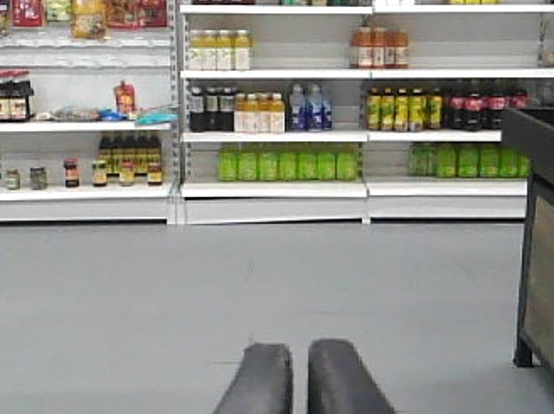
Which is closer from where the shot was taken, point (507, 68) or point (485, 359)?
point (485, 359)

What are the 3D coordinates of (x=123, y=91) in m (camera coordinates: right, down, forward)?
(-0.754, -0.568, 4.103)

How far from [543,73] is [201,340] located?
7.226ft

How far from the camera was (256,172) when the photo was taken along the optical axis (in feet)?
13.26

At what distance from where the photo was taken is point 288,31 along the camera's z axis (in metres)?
4.05

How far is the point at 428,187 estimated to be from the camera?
3.95m

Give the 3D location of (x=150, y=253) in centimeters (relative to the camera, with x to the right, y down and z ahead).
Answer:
(-52.8, 19.3, 348.9)

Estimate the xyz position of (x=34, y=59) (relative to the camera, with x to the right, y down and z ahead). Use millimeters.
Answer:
(-1180, -719, 4084)

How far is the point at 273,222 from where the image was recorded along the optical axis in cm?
392.3

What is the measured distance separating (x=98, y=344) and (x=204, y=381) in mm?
432

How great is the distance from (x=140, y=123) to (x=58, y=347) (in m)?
1.53

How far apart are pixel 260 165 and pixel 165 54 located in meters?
0.72

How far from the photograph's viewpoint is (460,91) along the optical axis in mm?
4004

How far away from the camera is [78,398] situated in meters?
2.23

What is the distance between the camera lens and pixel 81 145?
4126 mm

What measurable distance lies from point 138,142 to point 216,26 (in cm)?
68.0

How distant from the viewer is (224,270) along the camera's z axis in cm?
326.6

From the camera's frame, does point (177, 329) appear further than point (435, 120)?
No

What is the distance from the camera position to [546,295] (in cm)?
213.9

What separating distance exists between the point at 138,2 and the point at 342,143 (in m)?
1.19

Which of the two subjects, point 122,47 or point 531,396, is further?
point 122,47

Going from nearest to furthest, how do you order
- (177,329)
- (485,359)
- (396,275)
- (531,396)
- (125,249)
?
1. (531,396)
2. (485,359)
3. (177,329)
4. (396,275)
5. (125,249)

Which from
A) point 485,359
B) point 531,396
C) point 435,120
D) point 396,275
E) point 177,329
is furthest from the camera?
point 435,120
